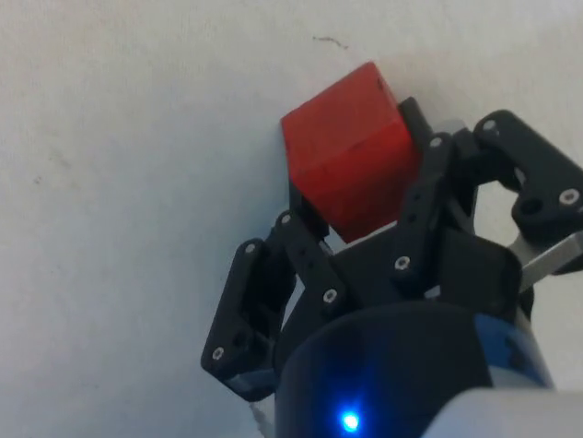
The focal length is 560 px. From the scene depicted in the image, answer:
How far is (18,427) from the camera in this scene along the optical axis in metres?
0.370

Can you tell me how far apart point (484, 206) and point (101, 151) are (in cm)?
20.2

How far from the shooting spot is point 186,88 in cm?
24.2

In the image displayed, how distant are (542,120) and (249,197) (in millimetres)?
151

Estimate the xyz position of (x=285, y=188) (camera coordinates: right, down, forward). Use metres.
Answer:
(-0.003, -0.015, 0.282)

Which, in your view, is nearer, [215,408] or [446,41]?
[446,41]

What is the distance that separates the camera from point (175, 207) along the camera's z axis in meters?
0.280

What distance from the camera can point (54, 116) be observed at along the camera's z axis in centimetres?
24.1

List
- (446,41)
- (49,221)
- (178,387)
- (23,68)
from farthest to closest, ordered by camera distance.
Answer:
(178,387) > (49,221) > (446,41) > (23,68)

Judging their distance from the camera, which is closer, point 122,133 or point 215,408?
point 122,133

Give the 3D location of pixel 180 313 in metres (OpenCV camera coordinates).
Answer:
(-0.065, 0.055, 0.327)

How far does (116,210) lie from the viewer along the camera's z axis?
0.276m

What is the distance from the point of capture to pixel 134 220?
0.921 ft

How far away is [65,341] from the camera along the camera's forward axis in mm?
327

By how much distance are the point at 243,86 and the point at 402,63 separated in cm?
7.1

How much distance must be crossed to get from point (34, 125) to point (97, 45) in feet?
0.153

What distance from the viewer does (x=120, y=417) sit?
37.9 cm

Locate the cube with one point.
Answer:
(349, 159)
